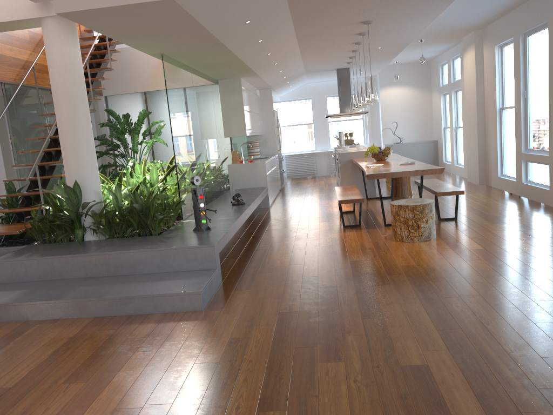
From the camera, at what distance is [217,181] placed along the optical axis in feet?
24.9

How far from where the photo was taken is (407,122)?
12.4 m

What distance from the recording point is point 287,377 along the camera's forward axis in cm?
251

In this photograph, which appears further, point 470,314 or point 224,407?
point 470,314

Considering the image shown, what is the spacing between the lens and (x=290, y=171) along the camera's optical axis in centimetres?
1333

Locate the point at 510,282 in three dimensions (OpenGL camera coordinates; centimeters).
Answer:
(176, -57, -359)

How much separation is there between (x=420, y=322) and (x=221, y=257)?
8.68 feet

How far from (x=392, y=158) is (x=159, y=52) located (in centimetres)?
405

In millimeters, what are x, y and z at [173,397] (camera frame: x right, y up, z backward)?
(-522, -961, -2418)

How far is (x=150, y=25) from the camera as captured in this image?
4.04 meters

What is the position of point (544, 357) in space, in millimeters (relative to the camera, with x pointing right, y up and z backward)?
(1379, -773, -2462)

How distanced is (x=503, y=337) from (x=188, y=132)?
177 inches

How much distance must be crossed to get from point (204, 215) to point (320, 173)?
894 cm

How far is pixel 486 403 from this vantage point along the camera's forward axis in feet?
6.96

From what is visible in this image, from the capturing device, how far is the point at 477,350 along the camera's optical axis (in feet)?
8.56

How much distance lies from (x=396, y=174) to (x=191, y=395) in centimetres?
382

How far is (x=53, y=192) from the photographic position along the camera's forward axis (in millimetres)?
5067

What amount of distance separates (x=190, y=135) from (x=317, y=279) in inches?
118

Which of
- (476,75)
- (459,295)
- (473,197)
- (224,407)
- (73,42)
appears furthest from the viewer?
(476,75)

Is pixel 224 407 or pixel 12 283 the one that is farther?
pixel 12 283

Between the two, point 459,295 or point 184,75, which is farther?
point 184,75

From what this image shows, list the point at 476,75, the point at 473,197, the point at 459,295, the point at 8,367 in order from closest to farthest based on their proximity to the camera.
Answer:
the point at 8,367 → the point at 459,295 → the point at 473,197 → the point at 476,75

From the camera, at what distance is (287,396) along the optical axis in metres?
2.33
